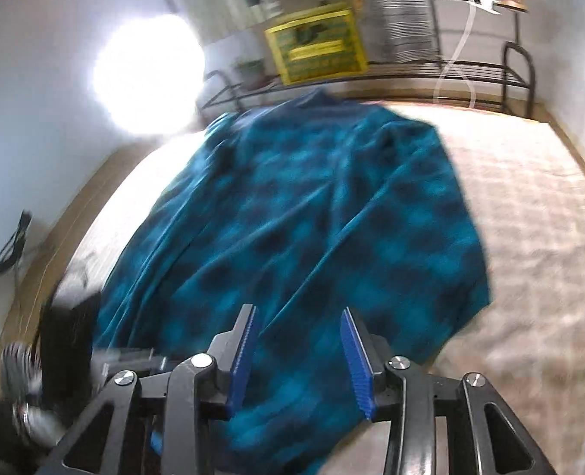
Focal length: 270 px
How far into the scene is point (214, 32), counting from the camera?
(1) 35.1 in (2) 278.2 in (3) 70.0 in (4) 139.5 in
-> 1
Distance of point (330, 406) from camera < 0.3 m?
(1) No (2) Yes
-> 2
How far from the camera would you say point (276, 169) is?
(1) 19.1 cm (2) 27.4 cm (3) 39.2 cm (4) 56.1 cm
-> 3
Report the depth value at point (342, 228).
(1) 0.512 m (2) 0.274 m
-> 2
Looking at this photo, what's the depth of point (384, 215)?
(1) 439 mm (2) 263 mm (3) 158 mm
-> 2
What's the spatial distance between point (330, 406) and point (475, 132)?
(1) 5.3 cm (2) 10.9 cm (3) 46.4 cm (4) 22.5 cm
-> 3
